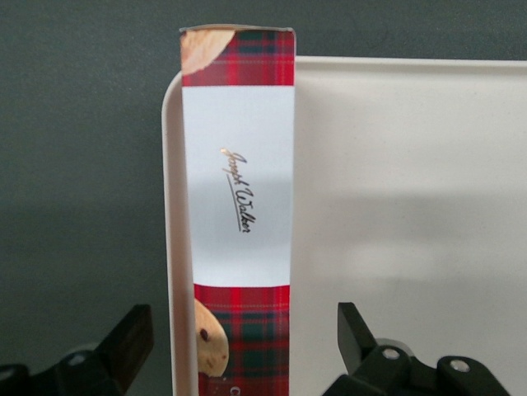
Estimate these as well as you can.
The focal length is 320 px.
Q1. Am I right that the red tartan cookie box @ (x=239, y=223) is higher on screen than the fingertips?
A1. Yes.

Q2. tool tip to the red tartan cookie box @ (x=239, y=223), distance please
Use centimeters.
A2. 6.6 cm in a straight line.

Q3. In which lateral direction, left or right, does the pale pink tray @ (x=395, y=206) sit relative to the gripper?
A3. I'm going with right.

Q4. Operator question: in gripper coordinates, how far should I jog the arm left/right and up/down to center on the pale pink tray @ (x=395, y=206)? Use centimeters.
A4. The gripper should go 9.3 cm to the right and 4.3 cm up.

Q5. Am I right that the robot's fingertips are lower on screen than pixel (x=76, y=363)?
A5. No.

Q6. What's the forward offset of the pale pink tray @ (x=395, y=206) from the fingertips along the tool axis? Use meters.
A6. Approx. 0.042 m.

